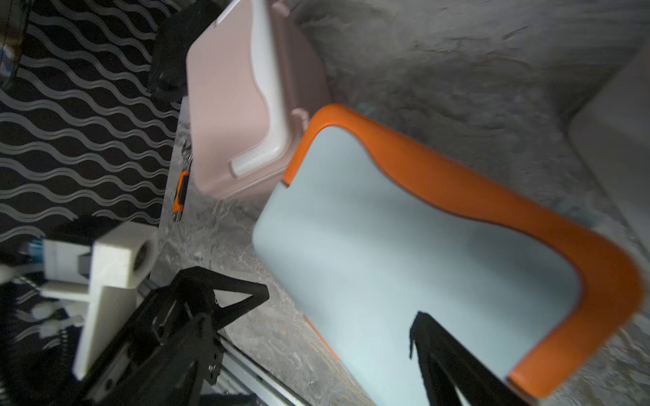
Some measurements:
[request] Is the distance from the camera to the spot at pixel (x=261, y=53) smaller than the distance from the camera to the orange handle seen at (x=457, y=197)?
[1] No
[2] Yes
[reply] 1
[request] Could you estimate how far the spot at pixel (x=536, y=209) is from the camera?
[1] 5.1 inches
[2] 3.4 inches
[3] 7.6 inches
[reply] 1
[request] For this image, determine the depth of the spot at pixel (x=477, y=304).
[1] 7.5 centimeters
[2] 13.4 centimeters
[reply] 2
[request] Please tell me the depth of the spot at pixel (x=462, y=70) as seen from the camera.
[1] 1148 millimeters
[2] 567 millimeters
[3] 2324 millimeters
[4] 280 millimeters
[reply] 4
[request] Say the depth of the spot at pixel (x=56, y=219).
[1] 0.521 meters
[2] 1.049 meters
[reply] 1
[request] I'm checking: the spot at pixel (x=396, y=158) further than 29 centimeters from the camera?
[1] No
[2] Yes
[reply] 1
